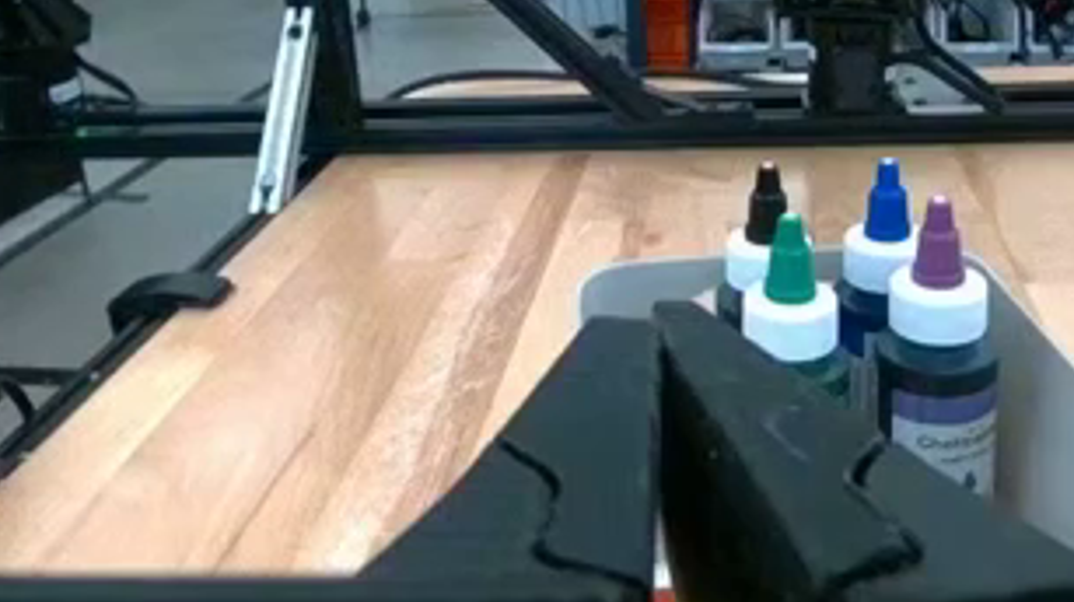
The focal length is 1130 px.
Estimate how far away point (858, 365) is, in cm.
33.8
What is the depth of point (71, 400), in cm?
50.4
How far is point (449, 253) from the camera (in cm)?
62.8
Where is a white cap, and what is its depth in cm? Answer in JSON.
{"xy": [935, 316], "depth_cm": 32.4}
